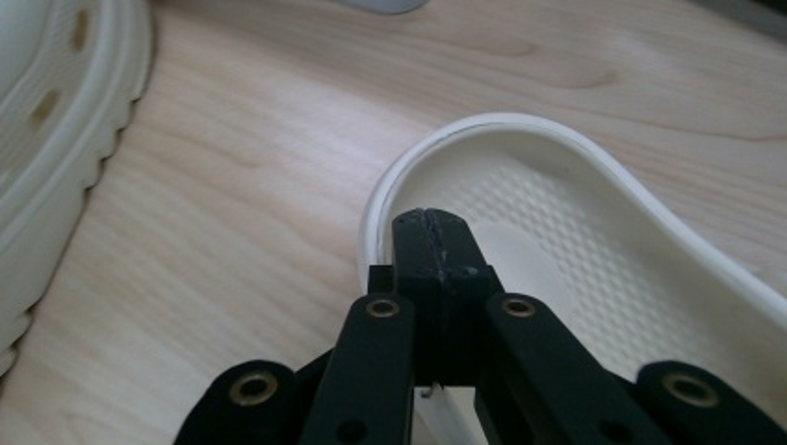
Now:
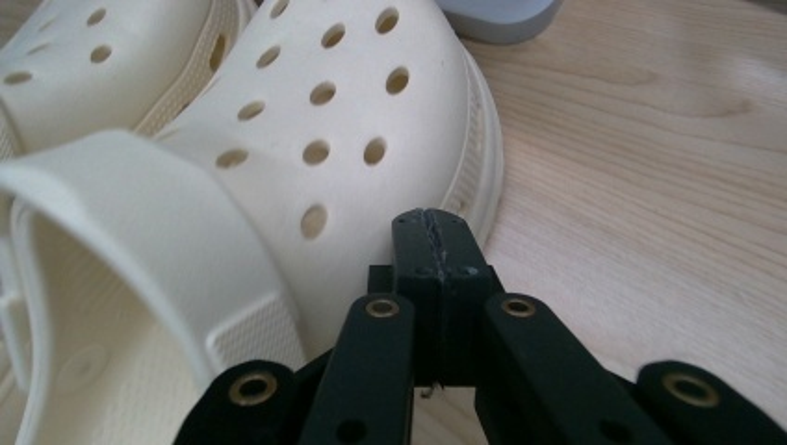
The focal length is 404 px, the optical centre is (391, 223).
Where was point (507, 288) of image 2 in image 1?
hidden
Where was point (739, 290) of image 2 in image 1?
[597, 253]
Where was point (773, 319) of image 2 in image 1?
[621, 278]
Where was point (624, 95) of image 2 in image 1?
[506, 67]
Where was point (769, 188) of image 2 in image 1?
[626, 157]
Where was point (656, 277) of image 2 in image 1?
[528, 246]
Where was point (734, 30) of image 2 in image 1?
[605, 0]
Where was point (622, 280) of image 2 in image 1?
[498, 251]
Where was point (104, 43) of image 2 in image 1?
out of view
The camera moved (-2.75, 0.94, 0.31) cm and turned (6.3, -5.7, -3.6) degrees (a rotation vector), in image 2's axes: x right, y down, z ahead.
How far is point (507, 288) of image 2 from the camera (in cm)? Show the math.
Match in image 1: hidden, so can't triangulate
Depth ≈ 14.9 cm
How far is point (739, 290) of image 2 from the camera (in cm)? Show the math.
Match in image 1: (597, 253)
Lens distortion: small
Without the rotation = (597, 253) rotated by (-6.3, 5.7, 3.6) degrees = (651, 317)
Disparity in x = 651 - 739 = -88 px
Pixels from centre = 651 - 391 = 260 px
Depth = (focal length × move right - pixels from centre × move ahead) / disparity = (404 × (-2.75) - 260 × 0.31) / (-88) = (-1111 - 80.6) / (-88) = -1191.6 / (-88) = 13.5 cm
